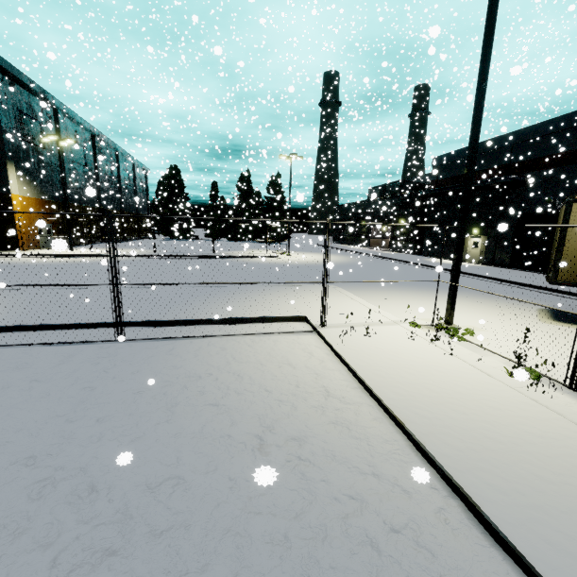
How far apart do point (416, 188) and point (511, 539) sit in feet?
165

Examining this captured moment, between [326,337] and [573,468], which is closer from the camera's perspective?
[573,468]

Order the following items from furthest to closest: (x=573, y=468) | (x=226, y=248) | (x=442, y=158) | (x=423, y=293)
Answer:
(x=226, y=248) → (x=442, y=158) → (x=423, y=293) → (x=573, y=468)

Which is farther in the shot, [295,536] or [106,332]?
[106,332]

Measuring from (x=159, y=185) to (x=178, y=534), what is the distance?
8560 cm

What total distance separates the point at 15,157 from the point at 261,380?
117ft

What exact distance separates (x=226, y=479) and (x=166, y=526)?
0.72m

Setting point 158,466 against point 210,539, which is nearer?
point 210,539

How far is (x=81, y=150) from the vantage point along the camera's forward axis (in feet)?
135

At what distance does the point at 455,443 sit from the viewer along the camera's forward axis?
3878 millimetres

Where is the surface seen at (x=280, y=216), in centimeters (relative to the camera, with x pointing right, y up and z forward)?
(-137, 1319, 5607)

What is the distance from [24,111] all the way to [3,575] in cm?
4006

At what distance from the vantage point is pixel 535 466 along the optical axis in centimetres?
350

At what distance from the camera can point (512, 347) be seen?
766 centimetres

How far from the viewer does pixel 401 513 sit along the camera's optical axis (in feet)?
9.96

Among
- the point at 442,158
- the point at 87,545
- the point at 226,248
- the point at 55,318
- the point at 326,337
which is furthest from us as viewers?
the point at 226,248

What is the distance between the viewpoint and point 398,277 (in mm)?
19901

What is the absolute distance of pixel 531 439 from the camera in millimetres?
3968

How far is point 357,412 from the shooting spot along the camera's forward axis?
15.6ft

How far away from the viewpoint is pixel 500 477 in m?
3.34

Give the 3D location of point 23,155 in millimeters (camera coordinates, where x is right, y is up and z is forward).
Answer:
(-25010, 12516, 28984)

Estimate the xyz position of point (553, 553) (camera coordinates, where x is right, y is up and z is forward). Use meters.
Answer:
(2.28, -2.28, 2.53)

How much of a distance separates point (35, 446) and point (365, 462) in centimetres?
421
